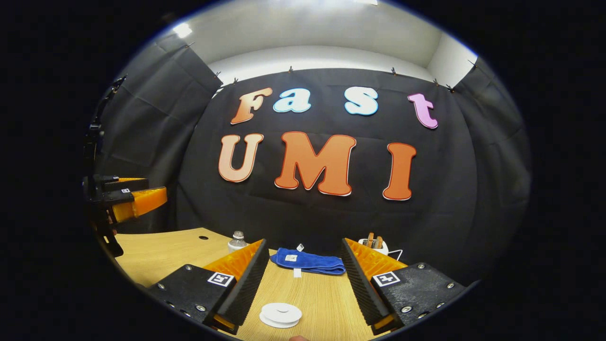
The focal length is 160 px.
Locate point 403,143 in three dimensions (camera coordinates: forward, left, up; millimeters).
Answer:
(624, -499, 180)

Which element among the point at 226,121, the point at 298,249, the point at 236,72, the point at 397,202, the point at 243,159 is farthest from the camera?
the point at 236,72

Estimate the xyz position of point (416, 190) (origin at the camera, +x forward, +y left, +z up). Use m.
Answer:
(0.573, -0.540, -0.084)

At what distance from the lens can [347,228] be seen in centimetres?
64.8

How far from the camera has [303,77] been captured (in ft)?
2.830

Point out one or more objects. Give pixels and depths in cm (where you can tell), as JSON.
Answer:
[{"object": "folded blue cloth", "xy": [307, 261], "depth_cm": 57.3}, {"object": "white lid", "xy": [281, 314]}]

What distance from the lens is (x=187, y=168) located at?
89.8 cm

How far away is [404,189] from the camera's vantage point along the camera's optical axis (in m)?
0.592

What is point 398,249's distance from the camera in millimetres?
563

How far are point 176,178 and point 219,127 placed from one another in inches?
22.04

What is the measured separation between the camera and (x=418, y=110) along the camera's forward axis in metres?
0.626

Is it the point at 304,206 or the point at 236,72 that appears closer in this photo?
the point at 304,206

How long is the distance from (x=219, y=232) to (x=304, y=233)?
1.817 ft

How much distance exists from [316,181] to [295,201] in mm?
148

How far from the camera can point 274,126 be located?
0.812 metres

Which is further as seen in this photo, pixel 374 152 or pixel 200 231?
pixel 200 231

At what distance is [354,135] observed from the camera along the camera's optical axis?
0.696 m

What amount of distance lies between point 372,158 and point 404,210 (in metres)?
0.327
